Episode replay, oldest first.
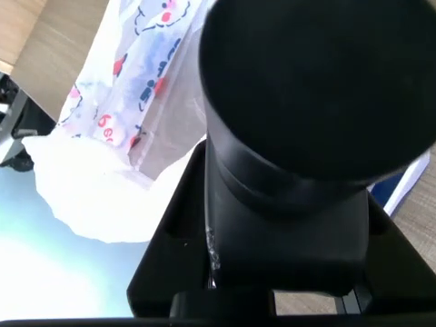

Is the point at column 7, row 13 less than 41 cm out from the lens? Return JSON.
{"value": false}
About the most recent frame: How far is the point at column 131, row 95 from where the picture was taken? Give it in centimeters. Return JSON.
{"value_cm": 36.2}
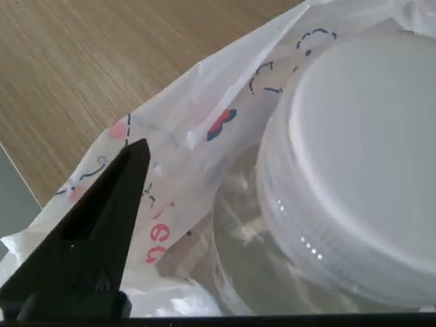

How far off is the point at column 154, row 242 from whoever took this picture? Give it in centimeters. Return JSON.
{"value_cm": 17.5}
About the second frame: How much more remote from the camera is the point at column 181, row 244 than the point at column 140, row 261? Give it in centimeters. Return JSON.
{"value_cm": 5.7}
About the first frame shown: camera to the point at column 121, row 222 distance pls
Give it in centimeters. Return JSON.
{"value_cm": 30.5}
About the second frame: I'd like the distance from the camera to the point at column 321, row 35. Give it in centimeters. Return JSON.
{"value_cm": 19.7}
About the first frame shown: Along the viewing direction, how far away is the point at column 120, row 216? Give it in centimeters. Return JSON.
{"value_cm": 30.3}
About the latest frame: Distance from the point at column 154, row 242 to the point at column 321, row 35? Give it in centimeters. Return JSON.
{"value_cm": 17.3}
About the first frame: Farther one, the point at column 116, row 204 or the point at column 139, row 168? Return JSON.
{"value": "point at column 139, row 168"}
